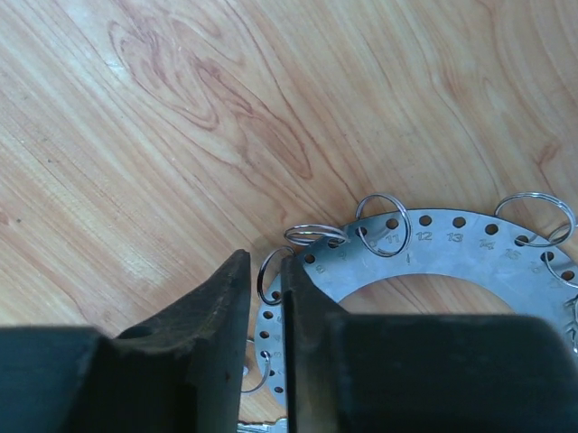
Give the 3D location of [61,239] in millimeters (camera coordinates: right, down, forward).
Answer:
(-98, 10, 164)

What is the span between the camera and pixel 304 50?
0.121 metres

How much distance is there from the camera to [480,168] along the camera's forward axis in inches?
5.16

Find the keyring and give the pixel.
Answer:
(442, 244)

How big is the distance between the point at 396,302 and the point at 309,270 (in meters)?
0.039

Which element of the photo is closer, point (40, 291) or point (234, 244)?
point (234, 244)

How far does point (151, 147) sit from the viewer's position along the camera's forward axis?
141 mm

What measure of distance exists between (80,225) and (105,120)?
0.161ft

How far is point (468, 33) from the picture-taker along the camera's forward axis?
11.4cm

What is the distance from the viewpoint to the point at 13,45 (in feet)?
0.426

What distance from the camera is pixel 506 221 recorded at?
13.6 centimetres

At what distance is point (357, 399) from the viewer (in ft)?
0.099

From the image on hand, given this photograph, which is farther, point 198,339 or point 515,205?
point 515,205

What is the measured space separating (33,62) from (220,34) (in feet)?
0.224

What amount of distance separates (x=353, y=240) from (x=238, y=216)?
0.146 ft

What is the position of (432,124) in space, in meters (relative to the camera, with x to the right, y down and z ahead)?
(0.046, -0.030, 0.127)

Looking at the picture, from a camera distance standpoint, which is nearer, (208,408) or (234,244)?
(208,408)

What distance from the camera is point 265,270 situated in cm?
15.9
